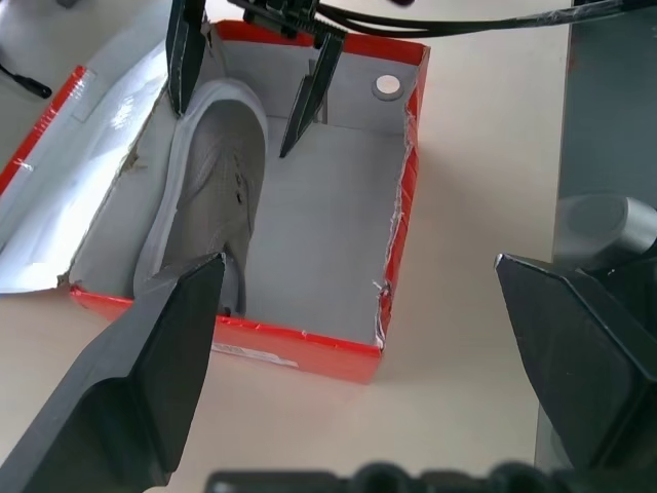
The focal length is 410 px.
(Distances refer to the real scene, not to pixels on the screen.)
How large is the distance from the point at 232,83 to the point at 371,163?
0.104 metres

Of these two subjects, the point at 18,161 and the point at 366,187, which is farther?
the point at 366,187

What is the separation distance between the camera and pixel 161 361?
67 millimetres

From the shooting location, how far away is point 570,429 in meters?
0.073

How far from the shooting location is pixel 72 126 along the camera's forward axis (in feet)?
0.739

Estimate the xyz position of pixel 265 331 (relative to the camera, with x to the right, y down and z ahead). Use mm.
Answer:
(-27, 36, 173)

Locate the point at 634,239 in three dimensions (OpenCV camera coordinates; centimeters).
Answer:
(28.5, -0.7, 37.4)

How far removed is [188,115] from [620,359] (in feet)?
0.740

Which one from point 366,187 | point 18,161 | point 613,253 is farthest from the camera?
point 613,253

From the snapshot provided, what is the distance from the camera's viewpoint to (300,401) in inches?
8.62

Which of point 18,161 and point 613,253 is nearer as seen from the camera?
point 18,161

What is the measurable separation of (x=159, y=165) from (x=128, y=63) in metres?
0.078

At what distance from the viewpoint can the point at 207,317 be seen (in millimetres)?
90

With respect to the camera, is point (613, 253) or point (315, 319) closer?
point (315, 319)

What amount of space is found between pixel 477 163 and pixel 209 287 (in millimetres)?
243

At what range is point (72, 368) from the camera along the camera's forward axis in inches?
2.46

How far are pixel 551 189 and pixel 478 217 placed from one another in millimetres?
57

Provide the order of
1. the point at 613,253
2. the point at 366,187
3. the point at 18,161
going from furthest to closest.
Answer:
the point at 613,253, the point at 366,187, the point at 18,161

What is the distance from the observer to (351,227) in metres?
0.261

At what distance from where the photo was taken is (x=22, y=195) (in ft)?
0.685

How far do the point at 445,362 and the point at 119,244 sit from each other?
0.596 feet

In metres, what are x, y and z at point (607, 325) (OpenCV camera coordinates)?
(0.045, 0.013, 0.065)

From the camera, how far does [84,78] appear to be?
0.758 feet
